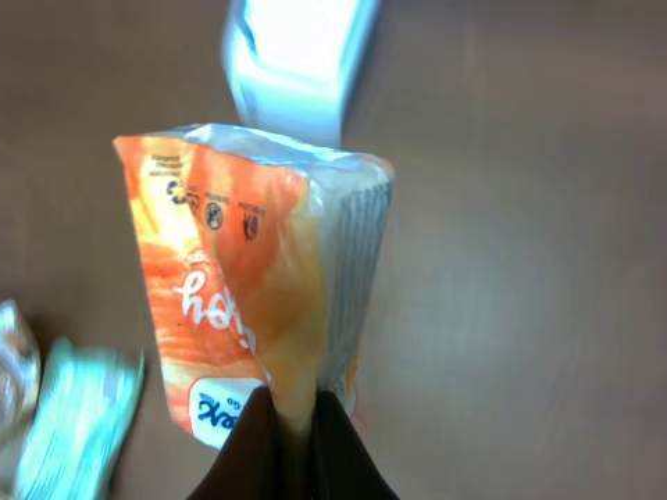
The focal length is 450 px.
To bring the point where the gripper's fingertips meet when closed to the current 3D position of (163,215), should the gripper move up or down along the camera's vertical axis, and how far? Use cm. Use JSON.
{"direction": "up", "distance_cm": 4.2}

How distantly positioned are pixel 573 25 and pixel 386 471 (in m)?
0.35

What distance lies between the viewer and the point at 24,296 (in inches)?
13.83

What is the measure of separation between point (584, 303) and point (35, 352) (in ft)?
1.29

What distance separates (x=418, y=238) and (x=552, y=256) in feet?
0.30

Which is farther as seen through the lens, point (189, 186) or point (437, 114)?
point (437, 114)

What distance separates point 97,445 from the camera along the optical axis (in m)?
0.30

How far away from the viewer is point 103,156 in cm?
36.6

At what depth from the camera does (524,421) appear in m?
0.30

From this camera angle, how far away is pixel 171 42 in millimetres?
378

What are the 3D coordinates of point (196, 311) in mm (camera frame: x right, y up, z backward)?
(-32, -14, -103)

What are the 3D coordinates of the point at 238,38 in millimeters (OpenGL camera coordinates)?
(-65, 145, -303)

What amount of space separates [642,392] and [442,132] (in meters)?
0.22

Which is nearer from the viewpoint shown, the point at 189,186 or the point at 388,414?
the point at 189,186

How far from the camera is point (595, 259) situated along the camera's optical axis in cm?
31.5

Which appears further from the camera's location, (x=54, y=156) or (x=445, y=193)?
(x=54, y=156)

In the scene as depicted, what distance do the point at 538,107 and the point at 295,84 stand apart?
7.04 inches

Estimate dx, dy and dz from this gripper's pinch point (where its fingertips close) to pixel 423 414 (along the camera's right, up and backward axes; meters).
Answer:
(0.066, -0.077, -0.214)

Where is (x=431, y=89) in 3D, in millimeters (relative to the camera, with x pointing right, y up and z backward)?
(74, 122, -348)

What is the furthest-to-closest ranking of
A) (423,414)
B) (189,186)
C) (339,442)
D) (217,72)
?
(217,72), (423,414), (189,186), (339,442)

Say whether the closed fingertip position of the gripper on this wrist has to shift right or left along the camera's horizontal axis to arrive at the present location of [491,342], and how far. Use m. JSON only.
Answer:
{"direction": "right", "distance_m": 0.112}

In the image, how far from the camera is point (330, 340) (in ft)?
0.29

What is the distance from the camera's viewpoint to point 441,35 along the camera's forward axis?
354 millimetres

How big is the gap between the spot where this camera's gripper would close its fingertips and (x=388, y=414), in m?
0.23

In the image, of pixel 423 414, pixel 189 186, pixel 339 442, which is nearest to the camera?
pixel 339 442

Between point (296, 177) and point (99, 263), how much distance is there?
328 mm

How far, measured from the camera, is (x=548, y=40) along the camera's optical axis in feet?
1.13
